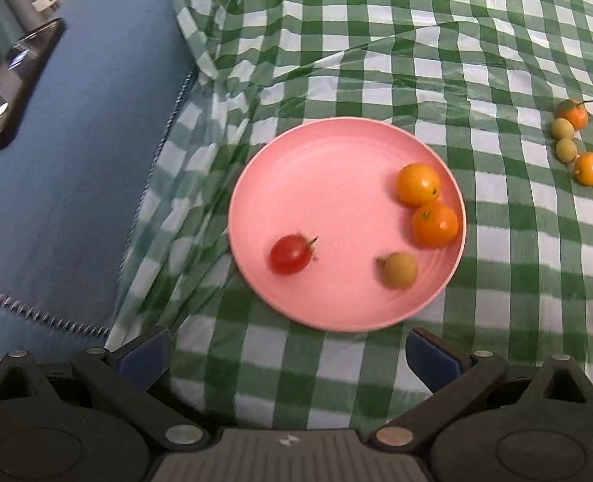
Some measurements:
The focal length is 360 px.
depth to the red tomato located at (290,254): 276 mm.
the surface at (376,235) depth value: 298 mm.
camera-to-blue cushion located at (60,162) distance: 216 mm.
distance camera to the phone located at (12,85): 208 mm.
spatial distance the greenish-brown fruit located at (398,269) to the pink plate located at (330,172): 113 mm.
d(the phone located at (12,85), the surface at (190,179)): 188 mm.
